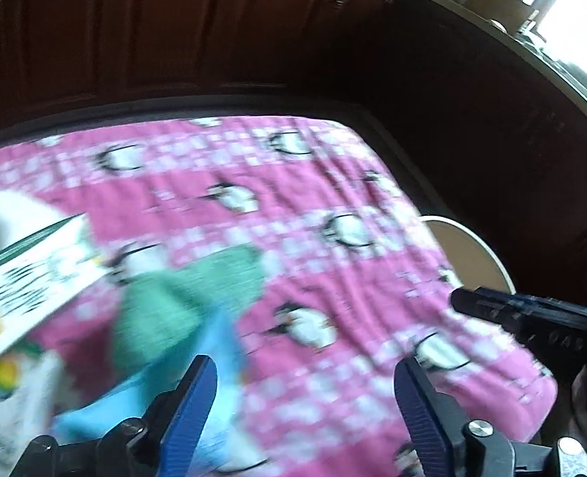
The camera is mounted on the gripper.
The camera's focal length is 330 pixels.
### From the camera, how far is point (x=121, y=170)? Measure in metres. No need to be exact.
0.29

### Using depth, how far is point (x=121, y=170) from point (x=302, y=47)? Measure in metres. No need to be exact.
1.21

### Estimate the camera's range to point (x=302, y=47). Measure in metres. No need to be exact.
1.23

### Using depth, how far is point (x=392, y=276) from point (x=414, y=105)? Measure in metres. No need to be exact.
1.30

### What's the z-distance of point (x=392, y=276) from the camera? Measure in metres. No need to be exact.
0.30

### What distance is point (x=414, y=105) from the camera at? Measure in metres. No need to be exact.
1.34

